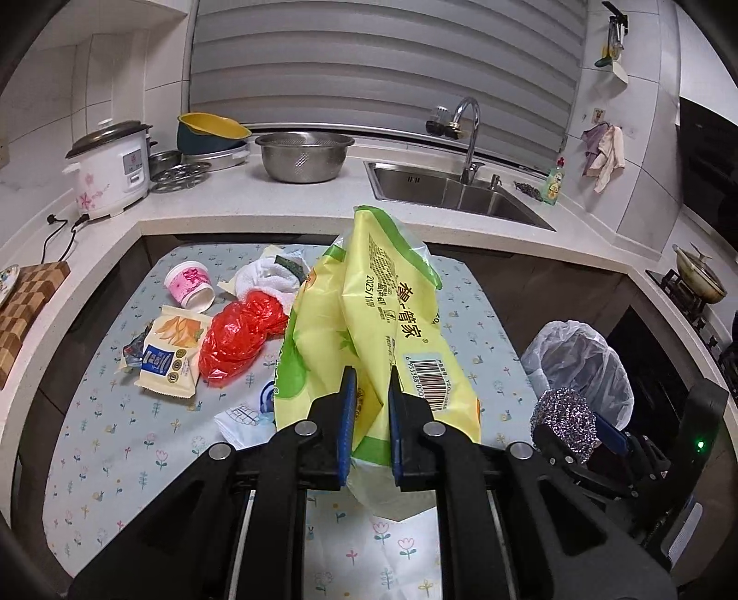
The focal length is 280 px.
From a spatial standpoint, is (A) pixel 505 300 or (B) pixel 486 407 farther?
(A) pixel 505 300

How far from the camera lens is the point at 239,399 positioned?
298 millimetres

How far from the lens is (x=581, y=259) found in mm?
670

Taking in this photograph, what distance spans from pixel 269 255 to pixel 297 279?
2.91 inches

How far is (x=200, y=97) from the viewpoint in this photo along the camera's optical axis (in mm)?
751

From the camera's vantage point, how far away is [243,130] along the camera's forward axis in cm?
81.4

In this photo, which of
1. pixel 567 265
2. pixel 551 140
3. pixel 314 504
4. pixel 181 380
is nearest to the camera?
pixel 314 504

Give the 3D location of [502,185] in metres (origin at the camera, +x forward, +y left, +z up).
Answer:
(1.040, -0.561, 0.481)

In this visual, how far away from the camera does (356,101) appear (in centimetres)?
87.8

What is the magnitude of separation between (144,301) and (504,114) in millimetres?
1370

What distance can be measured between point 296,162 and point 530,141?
1064mm

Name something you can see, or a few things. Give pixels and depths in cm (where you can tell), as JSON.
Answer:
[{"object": "pink cup", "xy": [189, 284], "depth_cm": 38.3}, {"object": "stove", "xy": [681, 298]}, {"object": "flower-print table", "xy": [115, 438]}, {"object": "sink", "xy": [442, 189], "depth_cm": 100.9}, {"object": "red plastic bag", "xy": [240, 341], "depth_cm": 30.1}, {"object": "rice cooker", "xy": [110, 170]}]

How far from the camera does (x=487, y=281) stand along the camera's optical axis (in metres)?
0.70

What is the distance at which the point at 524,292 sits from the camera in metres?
0.75

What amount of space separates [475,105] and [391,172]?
395 millimetres

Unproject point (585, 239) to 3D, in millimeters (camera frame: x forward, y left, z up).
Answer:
(754, -736, 205)

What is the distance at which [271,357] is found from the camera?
1.154 feet

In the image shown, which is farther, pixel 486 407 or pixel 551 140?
pixel 551 140
